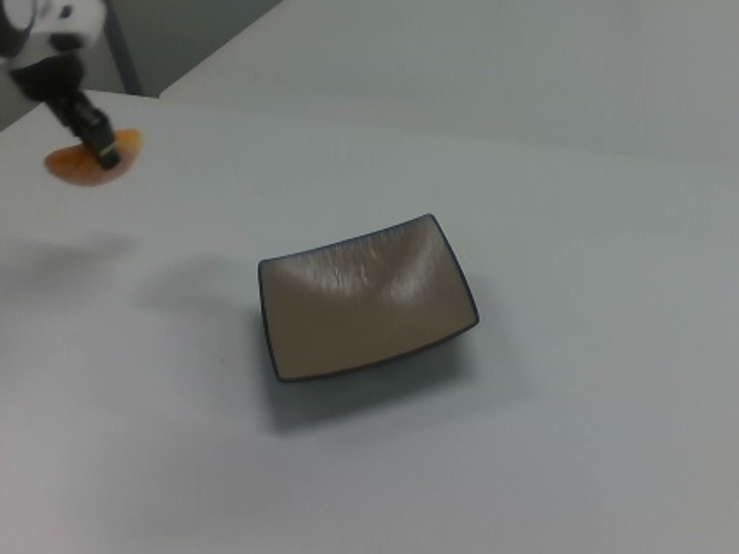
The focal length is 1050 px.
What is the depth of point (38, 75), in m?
1.130
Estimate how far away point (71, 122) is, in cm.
119.5
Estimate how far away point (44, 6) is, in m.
1.099
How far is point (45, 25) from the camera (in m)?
1.094
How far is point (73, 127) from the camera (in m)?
1.198
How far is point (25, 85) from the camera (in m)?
1.143
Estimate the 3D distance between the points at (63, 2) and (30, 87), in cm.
10.0
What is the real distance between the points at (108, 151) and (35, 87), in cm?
12.9
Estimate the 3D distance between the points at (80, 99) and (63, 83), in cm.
3.0
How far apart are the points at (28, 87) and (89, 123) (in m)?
0.074
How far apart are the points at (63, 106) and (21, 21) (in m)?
0.190
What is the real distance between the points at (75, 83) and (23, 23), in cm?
15.4
